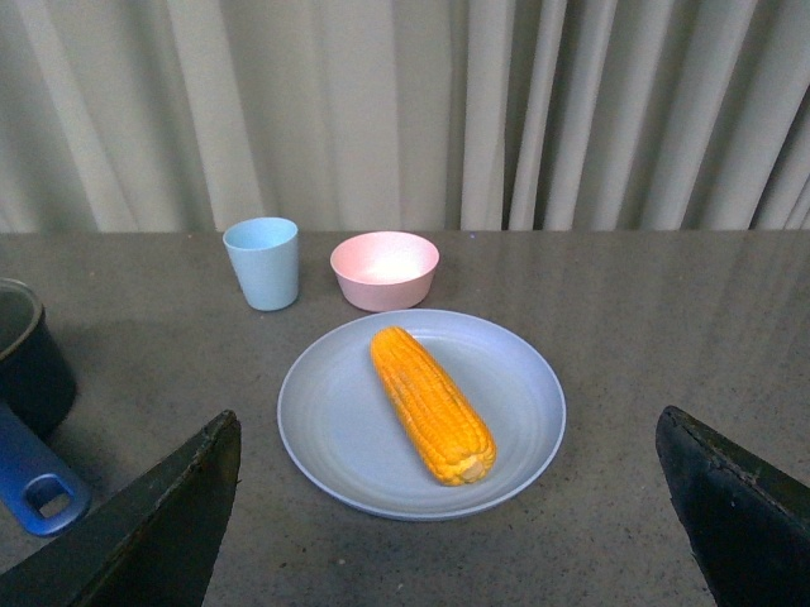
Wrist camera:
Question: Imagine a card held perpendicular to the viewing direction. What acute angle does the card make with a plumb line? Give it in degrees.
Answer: 33 deg.

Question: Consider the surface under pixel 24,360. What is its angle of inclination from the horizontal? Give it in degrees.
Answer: 83 deg.

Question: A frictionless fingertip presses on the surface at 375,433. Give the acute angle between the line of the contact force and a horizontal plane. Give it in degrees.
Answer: 89 deg.

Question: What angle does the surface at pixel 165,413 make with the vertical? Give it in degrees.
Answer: 90 deg.

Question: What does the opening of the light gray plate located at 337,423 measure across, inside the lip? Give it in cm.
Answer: 21 centimeters.

